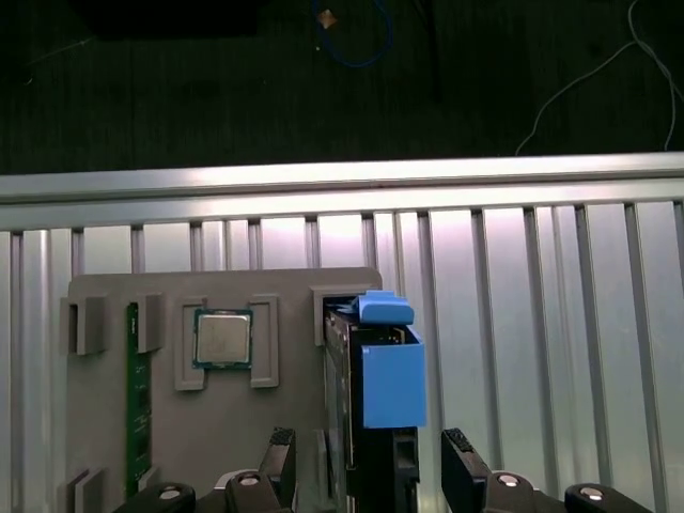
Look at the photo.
From the viewpoint of this photo, the memory stick near (134, 397) is 25.0 cm away.
The processor near (223, 339) is at a depth of 26.4 cm.
The grey fixture near (214, 438) and the processor near (223, 339) are 6.6 cm apart.
